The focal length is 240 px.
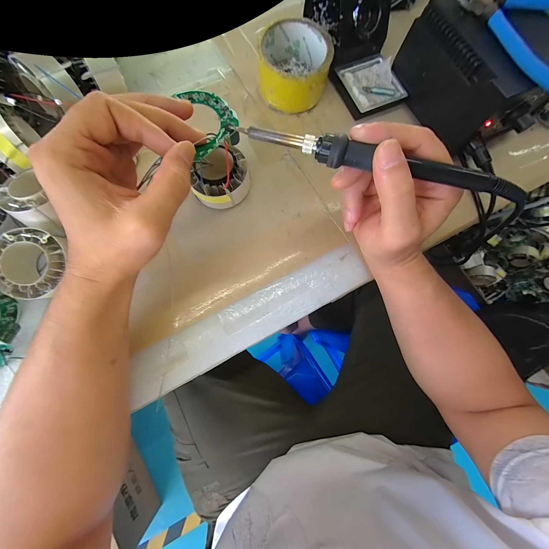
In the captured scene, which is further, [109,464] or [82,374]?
[109,464]

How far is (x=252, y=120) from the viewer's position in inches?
12.10

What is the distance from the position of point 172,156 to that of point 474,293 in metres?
0.738

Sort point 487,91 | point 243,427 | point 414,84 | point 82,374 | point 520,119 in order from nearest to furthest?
1. point 82,374
2. point 487,91
3. point 520,119
4. point 414,84
5. point 243,427

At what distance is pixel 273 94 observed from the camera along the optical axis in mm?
292

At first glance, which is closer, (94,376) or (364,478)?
(94,376)

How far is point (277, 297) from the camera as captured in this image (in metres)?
0.270

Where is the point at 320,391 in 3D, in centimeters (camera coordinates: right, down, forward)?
(9.6, 24.4, 50.9)

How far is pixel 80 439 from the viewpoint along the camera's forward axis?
0.594 feet

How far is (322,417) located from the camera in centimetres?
41.1

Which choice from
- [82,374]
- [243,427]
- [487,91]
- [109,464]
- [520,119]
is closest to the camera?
[82,374]

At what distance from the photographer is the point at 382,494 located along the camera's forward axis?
283 millimetres

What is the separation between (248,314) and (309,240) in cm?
10.9

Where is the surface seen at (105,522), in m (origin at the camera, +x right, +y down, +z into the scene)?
(-0.148, 0.216, 0.213)

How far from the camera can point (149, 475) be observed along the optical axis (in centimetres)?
87.6

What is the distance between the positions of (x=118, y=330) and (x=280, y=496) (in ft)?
0.958

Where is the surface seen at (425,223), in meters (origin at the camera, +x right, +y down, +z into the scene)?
(0.114, -0.039, 0.185)

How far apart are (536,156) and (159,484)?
1331 millimetres

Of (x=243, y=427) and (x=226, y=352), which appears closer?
(x=226, y=352)

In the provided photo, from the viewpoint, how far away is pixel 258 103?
0.314m

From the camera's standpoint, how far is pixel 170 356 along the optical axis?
0.252 meters

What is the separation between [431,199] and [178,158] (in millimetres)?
183

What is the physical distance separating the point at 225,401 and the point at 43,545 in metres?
0.245
